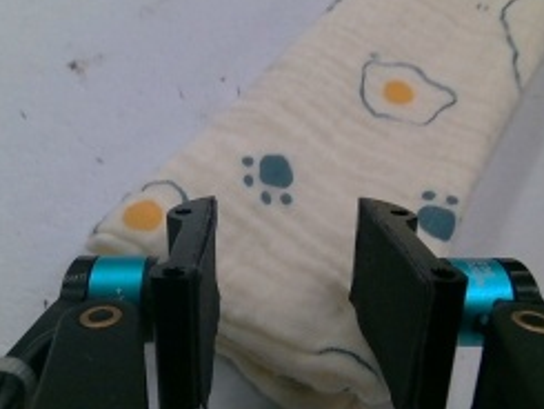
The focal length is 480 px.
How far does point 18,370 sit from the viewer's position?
62 mm

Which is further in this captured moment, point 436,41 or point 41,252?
point 436,41

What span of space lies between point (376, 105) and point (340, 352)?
0.270 ft

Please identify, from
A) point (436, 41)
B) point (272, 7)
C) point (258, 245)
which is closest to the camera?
point (258, 245)

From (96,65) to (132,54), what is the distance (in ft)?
0.045

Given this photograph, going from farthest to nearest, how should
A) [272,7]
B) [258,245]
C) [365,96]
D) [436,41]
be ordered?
[272,7]
[436,41]
[365,96]
[258,245]

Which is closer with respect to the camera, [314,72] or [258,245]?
[258,245]

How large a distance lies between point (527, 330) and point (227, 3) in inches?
6.92

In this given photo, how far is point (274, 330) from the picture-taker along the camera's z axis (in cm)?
9.6

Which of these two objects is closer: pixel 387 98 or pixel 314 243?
pixel 314 243

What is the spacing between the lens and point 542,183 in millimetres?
173

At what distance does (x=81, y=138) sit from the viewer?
151 millimetres

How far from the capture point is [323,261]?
0.109 metres

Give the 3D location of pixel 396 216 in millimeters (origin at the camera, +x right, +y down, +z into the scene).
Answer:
(24, 2, 96)

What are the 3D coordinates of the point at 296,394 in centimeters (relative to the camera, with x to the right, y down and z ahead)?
(0.6, 4.6, 11.7)

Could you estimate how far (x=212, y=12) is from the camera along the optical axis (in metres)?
0.197

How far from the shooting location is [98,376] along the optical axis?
2.23 inches

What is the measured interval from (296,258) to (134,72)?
0.103 metres

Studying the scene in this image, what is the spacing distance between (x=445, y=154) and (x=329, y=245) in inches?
2.10

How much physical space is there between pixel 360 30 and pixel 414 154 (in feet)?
0.181

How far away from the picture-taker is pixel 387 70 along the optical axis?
0.530 ft

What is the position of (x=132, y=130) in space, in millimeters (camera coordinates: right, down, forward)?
(-46, -24, 156)

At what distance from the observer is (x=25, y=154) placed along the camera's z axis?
0.475ft
